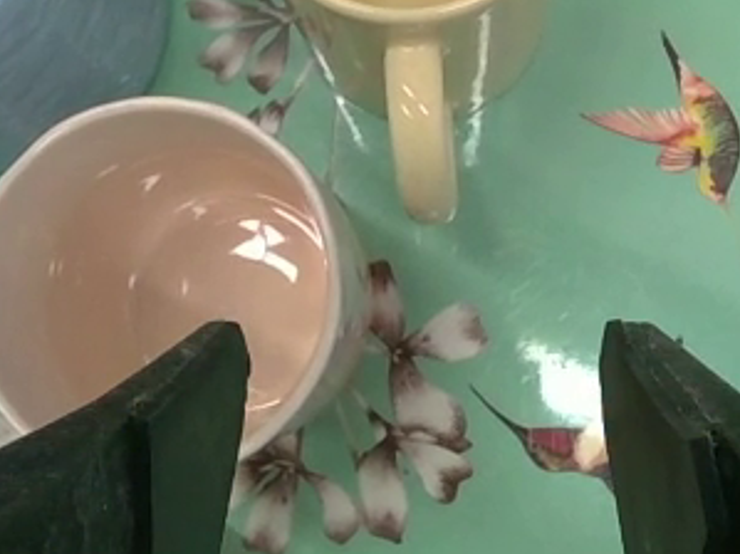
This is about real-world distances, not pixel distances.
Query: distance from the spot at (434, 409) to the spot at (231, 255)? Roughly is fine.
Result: 8 centimeters.
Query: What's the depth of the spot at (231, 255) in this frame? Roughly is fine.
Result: 31 centimeters.
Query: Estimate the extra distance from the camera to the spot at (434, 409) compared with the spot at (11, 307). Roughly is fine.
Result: 7 centimeters.
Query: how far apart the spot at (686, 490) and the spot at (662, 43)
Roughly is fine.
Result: 24 centimeters.
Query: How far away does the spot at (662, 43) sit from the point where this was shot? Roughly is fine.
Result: 31 centimeters.
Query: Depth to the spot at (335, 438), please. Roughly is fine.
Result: 31 centimeters.
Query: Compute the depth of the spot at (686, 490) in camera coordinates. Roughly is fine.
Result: 9 centimeters.
